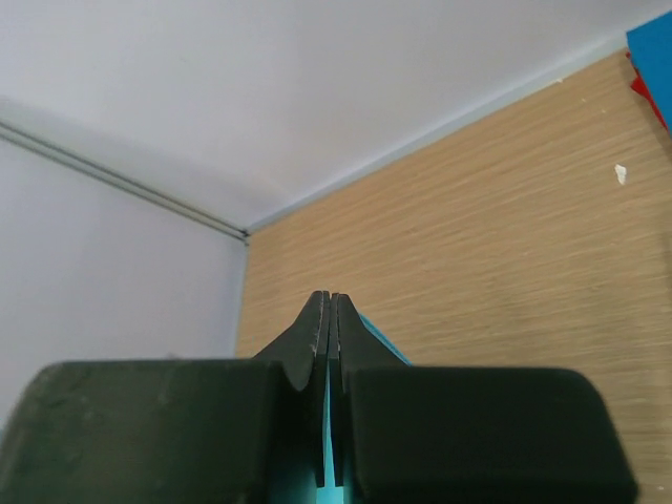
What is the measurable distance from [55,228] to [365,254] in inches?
24.22

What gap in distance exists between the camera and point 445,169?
0.704m

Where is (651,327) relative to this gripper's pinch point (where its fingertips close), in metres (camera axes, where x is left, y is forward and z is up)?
(-0.341, 0.288, -0.063)

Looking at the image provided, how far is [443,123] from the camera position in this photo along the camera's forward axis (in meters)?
0.740

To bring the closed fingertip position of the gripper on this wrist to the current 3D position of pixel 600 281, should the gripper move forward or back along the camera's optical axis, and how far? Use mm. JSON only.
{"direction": "forward", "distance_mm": 336}

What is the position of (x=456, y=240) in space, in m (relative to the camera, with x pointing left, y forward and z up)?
(-0.185, 0.641, 0.017)

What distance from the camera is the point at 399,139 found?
791 millimetres

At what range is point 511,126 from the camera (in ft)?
2.107

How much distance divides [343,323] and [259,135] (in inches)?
29.32

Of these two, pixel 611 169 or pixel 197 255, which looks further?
pixel 197 255

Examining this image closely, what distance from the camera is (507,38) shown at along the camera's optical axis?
1.933 feet

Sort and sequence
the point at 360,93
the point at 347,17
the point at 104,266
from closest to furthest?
1. the point at 347,17
2. the point at 360,93
3. the point at 104,266

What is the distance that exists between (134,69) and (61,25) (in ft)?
0.347

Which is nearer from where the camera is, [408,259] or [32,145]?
[408,259]

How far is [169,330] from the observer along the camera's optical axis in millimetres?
926

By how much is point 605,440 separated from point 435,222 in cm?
66.8

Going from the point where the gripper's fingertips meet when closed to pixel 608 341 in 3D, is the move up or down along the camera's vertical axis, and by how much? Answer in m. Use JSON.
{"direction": "down", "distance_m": 0.084}

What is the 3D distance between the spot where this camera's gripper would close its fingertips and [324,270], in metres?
0.682

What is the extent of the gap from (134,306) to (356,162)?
566 millimetres

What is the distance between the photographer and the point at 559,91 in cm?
60.5

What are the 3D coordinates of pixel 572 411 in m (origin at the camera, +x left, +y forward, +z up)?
(-0.019, 0.032, -0.013)

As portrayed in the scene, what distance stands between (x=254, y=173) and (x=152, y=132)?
0.716 ft

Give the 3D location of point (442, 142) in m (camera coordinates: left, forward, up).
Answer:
(-0.186, 0.729, 0.194)

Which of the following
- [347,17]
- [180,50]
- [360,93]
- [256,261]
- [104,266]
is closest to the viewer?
[347,17]

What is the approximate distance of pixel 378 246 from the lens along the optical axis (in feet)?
2.465

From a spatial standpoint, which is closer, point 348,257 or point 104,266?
point 348,257

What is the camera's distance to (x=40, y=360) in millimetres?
732
